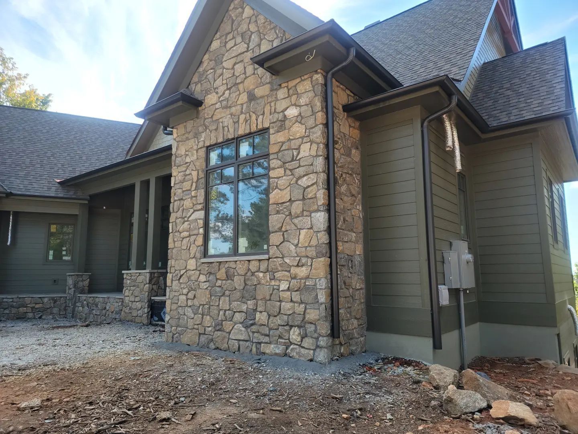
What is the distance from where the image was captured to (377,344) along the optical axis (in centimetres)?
559

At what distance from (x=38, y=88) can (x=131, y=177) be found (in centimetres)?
1926

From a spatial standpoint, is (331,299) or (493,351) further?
(493,351)

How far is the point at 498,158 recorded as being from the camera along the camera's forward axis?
711 centimetres

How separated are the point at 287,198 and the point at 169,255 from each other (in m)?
2.77

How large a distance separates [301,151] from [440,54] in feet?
16.2

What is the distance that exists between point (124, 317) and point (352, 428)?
25.1 feet

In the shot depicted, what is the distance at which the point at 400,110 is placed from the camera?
5.74m

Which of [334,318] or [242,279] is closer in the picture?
[334,318]

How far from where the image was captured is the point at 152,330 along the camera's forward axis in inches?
324

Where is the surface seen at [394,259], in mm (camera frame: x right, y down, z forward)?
(1434, 576, 5594)

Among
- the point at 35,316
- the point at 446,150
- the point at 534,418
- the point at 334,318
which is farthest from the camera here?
the point at 35,316

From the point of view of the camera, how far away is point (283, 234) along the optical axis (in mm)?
5441

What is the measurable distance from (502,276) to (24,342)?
27.6 ft

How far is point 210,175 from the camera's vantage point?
667 cm

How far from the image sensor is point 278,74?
577 cm

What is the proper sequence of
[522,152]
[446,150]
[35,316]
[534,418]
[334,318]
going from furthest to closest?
[35,316], [522,152], [446,150], [334,318], [534,418]

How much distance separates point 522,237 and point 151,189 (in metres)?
7.95

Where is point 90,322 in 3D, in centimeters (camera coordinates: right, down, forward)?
(-489, 258, 1011)

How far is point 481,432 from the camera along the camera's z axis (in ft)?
10.5

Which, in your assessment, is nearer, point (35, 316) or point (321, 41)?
point (321, 41)

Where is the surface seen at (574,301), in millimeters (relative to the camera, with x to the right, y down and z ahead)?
(6233, 1842, 8961)

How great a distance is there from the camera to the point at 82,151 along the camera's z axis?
14.1 m
